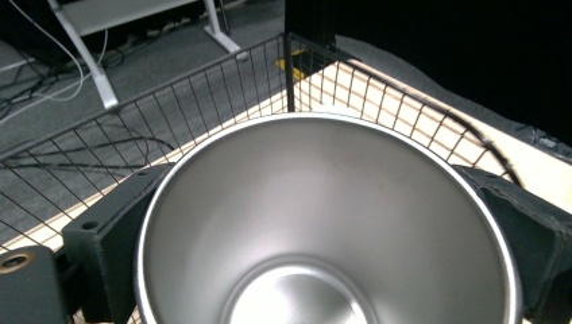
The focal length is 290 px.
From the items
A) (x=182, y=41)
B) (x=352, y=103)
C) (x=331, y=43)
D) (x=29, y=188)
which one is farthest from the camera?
(x=182, y=41)

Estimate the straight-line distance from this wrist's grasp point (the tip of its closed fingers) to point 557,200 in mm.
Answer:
327

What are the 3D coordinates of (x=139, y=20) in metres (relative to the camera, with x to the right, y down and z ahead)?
(-0.961, -0.927, 1.906)

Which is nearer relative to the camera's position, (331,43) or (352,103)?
(352,103)

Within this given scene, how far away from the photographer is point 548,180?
0.316 m

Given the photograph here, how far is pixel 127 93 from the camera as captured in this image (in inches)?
62.05

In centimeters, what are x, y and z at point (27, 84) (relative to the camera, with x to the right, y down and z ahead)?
(-150.5, -45.4, 169.3)

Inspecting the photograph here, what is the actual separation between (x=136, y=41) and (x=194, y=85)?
2.445 ft

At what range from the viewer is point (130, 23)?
187.1 cm

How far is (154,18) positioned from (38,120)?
38.29 inches

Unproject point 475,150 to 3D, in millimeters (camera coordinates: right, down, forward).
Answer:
(227, -14, 349)

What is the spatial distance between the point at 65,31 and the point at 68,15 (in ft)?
0.378

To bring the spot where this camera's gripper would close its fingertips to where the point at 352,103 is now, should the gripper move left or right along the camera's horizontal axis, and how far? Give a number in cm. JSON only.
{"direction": "right", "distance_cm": 8.8}

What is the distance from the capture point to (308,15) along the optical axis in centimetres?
139.2

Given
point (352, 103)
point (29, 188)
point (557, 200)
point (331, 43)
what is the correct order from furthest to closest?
1. point (331, 43)
2. point (29, 188)
3. point (352, 103)
4. point (557, 200)

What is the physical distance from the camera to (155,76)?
5.477 feet

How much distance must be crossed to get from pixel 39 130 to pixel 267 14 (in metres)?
1.560

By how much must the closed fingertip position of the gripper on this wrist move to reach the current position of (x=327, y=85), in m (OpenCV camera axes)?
(0.054, -0.127, 0.343)

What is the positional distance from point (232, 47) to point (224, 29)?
0.307 metres

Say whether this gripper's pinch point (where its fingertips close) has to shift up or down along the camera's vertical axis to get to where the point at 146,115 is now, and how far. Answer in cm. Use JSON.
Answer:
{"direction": "up", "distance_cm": 23.7}

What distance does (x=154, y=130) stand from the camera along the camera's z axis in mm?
1358

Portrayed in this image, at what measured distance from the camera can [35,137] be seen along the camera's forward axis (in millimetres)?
1390

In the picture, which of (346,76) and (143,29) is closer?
(346,76)

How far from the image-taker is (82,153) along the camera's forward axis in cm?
130.1

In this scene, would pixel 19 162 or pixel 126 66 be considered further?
pixel 126 66

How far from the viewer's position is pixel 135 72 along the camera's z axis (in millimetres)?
1713

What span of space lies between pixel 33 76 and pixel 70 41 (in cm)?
43.7
